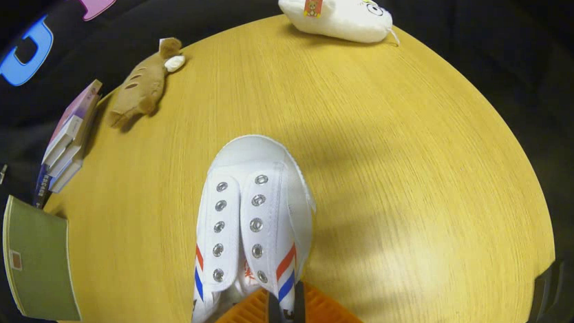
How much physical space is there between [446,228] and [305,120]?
0.19 metres

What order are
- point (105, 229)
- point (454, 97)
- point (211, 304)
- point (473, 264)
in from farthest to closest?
point (105, 229) → point (454, 97) → point (473, 264) → point (211, 304)

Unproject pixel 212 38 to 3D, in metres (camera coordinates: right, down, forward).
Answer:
(-0.188, -0.373, 0.481)

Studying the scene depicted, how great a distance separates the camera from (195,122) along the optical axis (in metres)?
0.30

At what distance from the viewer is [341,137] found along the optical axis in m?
0.23

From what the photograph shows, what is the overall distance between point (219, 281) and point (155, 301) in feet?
0.54

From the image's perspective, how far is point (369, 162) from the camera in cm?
20.3

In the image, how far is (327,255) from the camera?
0.552ft

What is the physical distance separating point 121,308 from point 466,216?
432mm

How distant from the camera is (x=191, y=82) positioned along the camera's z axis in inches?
14.57

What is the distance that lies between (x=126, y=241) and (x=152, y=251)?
0.204 feet

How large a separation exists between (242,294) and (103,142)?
0.49 m

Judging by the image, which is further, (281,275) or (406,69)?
(406,69)

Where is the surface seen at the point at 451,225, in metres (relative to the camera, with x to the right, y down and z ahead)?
(0.144, 0.057, 0.151)

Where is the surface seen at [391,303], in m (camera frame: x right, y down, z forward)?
(0.085, 0.126, 0.132)

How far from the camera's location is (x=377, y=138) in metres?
0.21

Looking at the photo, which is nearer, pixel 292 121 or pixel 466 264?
pixel 466 264

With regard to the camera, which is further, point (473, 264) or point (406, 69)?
point (406, 69)

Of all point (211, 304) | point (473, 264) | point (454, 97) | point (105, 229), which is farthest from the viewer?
point (105, 229)

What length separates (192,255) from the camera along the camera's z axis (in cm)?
19.8

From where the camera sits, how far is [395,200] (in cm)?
17.8

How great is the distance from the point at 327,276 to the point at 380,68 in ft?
0.97

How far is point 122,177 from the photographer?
11.66 inches
